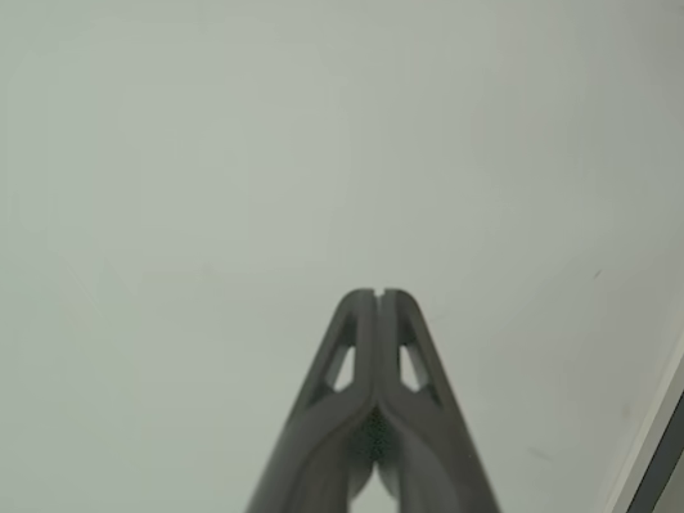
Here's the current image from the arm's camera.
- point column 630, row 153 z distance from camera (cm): 58
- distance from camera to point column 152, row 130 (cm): 58
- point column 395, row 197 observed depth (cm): 61
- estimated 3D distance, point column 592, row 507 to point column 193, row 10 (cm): 79
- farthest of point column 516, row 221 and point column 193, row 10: point column 516, row 221
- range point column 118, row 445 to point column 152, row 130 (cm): 41
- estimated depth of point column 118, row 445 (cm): 78
